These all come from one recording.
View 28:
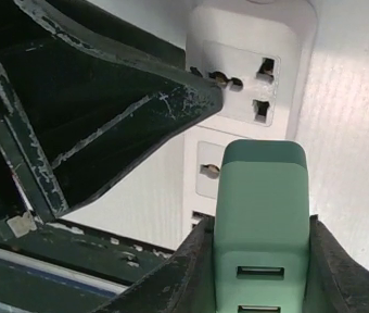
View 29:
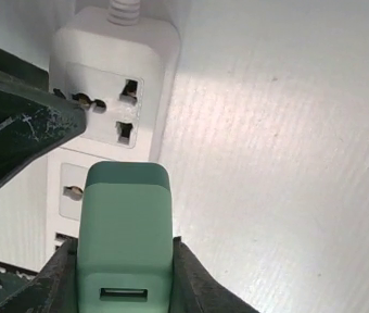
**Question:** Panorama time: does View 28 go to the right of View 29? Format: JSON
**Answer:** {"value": "no"}

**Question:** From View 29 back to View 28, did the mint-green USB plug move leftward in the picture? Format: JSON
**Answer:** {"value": "no"}

